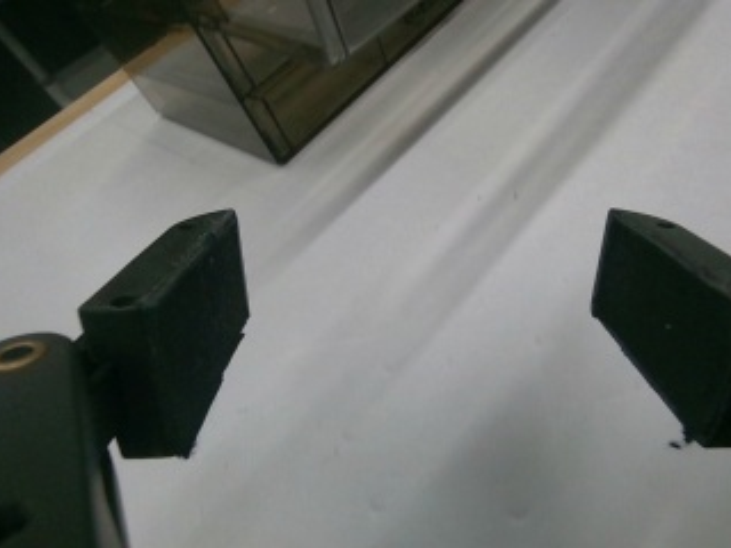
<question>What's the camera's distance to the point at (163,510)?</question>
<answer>Around 15 centimetres</answer>
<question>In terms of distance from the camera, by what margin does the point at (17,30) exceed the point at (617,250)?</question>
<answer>Around 117 centimetres</answer>
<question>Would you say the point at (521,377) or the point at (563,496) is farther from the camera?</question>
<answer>The point at (521,377)</answer>
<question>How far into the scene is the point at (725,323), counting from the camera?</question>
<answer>Around 7 centimetres</answer>
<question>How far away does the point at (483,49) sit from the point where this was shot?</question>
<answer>Around 25 centimetres</answer>
